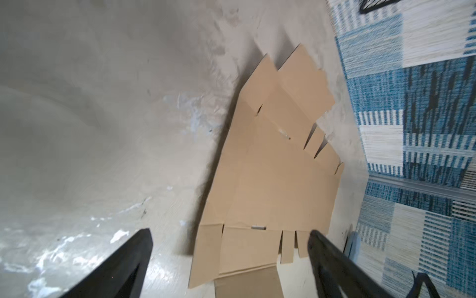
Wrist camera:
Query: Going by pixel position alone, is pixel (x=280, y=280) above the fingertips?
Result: No
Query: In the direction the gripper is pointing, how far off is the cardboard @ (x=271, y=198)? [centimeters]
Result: 14.7 centimeters
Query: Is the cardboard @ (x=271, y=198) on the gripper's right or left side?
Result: Right
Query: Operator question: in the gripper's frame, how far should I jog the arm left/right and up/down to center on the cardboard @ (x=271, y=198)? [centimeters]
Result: Right: 7.4 centimeters, down: 11.1 centimeters
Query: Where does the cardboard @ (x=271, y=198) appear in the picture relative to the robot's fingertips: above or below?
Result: Above
